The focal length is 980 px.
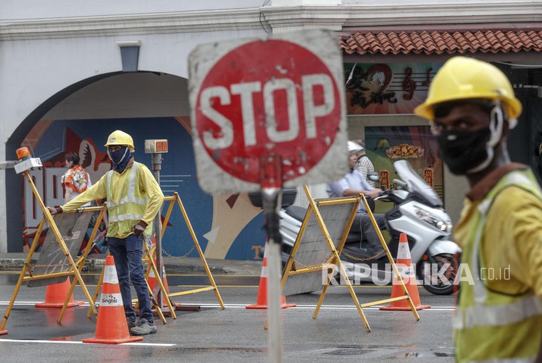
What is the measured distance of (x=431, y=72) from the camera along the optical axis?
17.6 m

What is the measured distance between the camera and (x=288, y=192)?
1448 cm

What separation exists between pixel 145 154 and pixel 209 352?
1096cm

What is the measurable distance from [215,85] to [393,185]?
541 inches

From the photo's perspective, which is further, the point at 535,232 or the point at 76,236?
the point at 76,236

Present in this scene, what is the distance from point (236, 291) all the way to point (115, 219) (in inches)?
160

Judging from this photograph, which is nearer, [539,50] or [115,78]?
[539,50]

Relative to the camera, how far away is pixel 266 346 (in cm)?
866

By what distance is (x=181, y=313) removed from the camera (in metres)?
11.0

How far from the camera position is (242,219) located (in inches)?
719

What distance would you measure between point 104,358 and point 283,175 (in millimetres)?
4944

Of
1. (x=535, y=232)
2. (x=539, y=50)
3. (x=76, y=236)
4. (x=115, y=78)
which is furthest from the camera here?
(x=115, y=78)

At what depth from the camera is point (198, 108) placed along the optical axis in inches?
151

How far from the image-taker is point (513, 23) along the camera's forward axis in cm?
1723

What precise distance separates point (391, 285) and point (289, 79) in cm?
978

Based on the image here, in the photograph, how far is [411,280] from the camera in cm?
1083

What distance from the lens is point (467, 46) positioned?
16250mm

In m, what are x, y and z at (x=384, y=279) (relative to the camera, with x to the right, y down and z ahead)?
(1.43, 1.23, 12.29)

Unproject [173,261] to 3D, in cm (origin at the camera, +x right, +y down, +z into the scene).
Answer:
(-172, 141, 1734)

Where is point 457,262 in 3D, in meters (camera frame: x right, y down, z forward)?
(0.80, 0.34, 4.20)

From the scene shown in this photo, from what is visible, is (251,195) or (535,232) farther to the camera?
(251,195)

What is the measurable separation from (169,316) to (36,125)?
395 inches

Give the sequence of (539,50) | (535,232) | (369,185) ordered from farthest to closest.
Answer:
(539,50) > (369,185) > (535,232)
